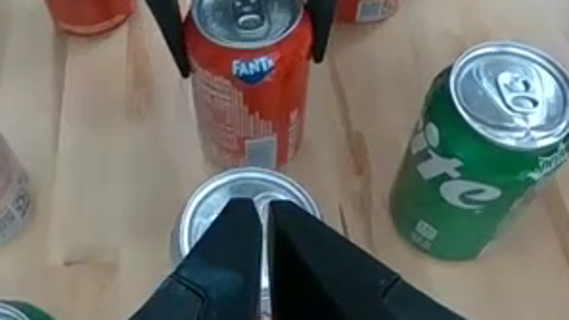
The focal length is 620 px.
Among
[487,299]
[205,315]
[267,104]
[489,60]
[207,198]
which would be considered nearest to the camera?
[205,315]

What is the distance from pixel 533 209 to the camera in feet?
1.26

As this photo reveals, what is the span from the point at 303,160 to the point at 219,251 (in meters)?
0.31

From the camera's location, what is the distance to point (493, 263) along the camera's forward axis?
0.37m

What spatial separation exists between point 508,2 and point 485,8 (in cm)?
1.8

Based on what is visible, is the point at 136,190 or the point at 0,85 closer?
the point at 136,190

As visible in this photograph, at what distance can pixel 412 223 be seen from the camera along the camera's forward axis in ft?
1.14

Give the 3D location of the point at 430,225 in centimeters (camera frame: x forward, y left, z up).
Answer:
(33.4, -7.4, -3.3)

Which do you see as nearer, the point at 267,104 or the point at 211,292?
the point at 211,292

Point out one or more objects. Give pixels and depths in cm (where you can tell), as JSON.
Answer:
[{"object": "silver can", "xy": [251, 190]}, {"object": "red-orange Fanta can", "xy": [248, 73], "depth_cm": 29.3}]

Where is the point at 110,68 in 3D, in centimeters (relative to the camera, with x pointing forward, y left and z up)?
(42.7, 12.4, 6.5)

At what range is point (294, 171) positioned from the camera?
392 mm

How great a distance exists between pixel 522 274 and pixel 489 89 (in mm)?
136

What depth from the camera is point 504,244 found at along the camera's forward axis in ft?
1.22

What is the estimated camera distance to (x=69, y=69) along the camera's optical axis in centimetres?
42.6

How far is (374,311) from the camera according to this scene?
0.07m

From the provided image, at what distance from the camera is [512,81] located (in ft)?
0.91

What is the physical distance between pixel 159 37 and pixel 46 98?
0.301 feet
